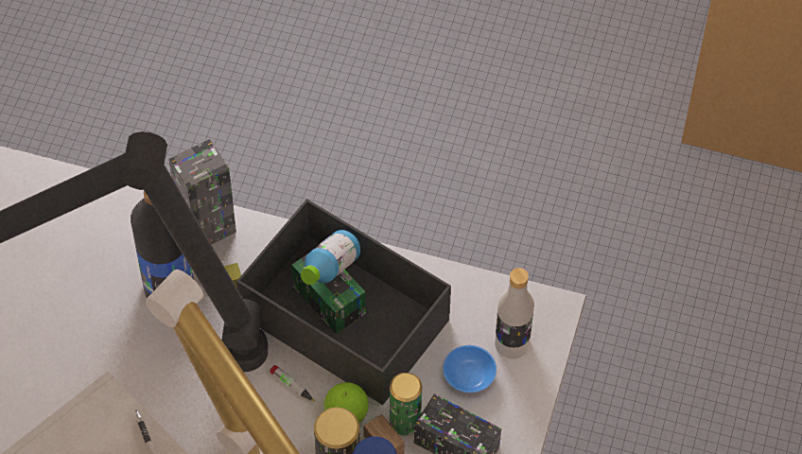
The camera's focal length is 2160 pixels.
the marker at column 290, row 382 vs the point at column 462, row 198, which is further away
the point at column 462, row 198
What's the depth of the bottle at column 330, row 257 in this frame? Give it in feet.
about 11.8 ft
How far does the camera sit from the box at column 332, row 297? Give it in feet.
about 12.0 ft
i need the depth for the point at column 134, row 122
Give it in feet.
about 15.8 ft
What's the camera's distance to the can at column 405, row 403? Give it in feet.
about 11.5 ft
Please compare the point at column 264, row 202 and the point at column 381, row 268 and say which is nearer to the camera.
the point at column 381, row 268
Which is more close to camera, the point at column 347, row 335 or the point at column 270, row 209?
the point at column 347, row 335
